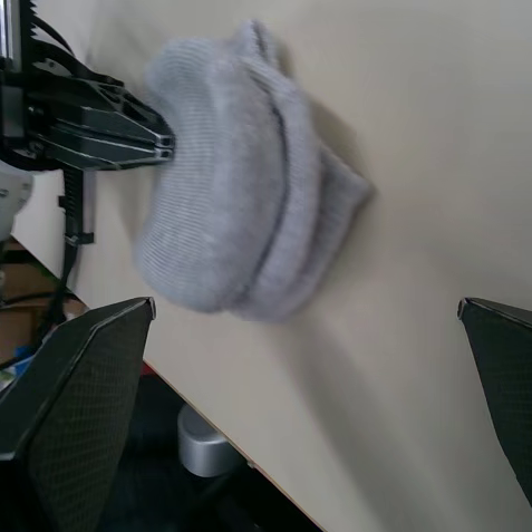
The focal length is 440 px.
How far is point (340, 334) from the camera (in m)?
0.141
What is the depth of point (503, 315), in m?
0.085
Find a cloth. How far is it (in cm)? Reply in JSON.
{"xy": [303, 183], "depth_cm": 13.0}
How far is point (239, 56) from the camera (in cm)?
14.7
